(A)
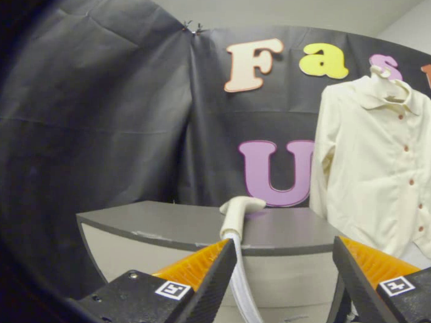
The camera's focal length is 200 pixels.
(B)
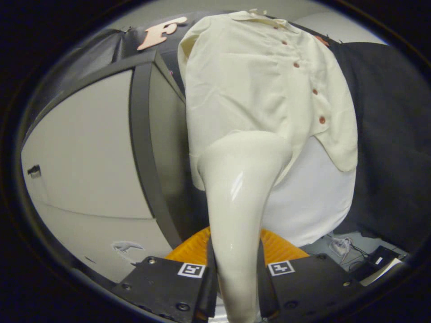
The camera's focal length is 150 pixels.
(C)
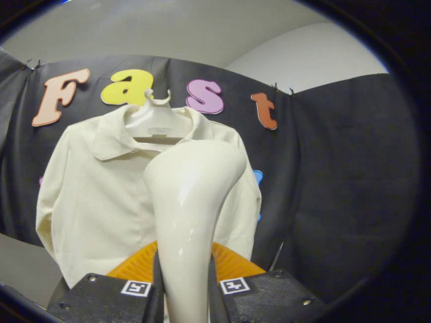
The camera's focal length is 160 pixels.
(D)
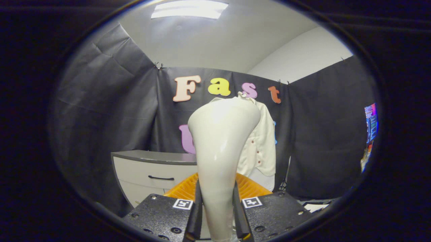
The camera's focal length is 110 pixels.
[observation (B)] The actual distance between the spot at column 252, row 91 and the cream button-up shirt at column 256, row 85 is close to 1.8 cm.
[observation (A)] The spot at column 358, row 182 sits 35.1 cm from the camera.
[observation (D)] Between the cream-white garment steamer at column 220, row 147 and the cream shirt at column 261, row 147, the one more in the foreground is the cream-white garment steamer.
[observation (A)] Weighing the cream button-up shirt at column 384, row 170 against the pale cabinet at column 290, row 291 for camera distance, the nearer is the pale cabinet.
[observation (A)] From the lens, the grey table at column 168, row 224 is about 35.4 cm away.
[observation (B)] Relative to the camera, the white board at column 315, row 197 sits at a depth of 24.6 cm.
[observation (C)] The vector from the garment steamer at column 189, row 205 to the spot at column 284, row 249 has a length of 109.9 cm.
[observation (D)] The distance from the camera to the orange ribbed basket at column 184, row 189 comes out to 9.0 cm.
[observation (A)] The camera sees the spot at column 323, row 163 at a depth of 39.5 cm.
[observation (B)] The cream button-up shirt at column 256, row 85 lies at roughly 22.9 cm from the camera.
